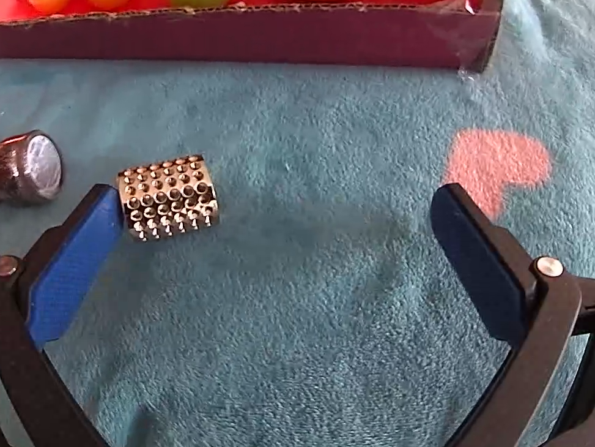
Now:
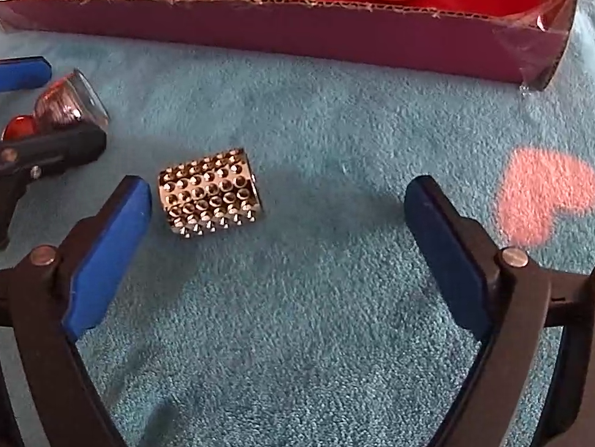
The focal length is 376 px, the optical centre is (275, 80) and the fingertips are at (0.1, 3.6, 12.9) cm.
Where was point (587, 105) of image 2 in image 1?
[529, 82]
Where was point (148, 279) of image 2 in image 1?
[109, 291]
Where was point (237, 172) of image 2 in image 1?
[198, 178]
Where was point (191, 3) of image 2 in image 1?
[128, 20]
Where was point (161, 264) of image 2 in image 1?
[121, 276]
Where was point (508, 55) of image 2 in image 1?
[441, 41]
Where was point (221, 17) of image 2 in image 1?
[157, 31]
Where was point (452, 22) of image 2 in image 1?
[380, 15]
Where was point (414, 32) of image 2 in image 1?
[345, 28]
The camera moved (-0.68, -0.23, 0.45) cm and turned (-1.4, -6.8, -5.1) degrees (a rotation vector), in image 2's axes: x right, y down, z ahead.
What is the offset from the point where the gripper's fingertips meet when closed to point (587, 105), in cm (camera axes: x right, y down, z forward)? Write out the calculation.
Same point in image 1: (529, 82)
Lens distortion: too large to triangulate
Depth by eye: about 12.5 cm
Right of the camera: about 14.0 cm
Down from the camera: about 1.1 cm
Offset = (right, down, depth) - fingertips = (14.0, 1.1, 12.5) - (0.1, 3.6, 12.9) = (13.9, -2.5, -0.4) cm
Would closing now pinch that exact spot? no
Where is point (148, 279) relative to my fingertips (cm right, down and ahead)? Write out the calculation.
Same point in image 1: (109, 291)
Lens distortion: too large to triangulate
Depth by eye: about 11.0 cm
Right of the camera: about -4.3 cm
Down from the camera: about 6.8 cm
Offset = (right, down, depth) - fingertips = (-4.3, 6.8, 11.0) - (0.1, 3.6, 12.9) = (-4.4, 3.2, -1.9) cm
Would closing now pinch that exact spot? no
